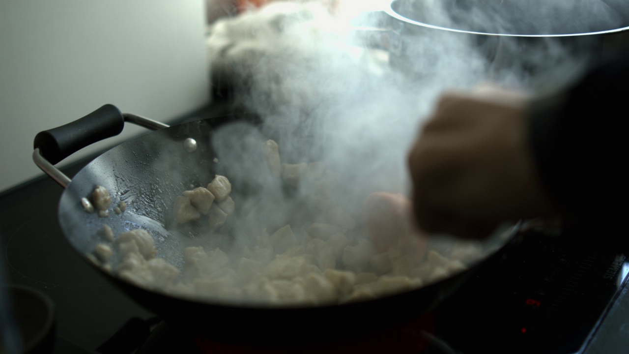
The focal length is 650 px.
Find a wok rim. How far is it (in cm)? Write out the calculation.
Pixel: (274, 307)
Edges: (63, 231), (500, 253)
Apparent size = sqrt((500 - 63)^2 + (253 - 231)^2) = 438 px
Real size ≈ 28.5 cm
Depth = focal length * real size / apparent size = 650 * 28.5 / 438 = 42.3 cm
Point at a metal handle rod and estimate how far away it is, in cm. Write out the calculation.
Pixel: (67, 179)
Edges: (44, 171), (161, 122)
Apparent size = sqrt((161 - 44)^2 + (171 - 122)^2) = 127 px
Real size ≈ 10.5 cm
Depth = focal length * real size / apparent size = 650 * 10.5 / 127 = 53.7 cm
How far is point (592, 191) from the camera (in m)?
0.38
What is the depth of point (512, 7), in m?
0.64
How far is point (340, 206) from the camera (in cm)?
65.3
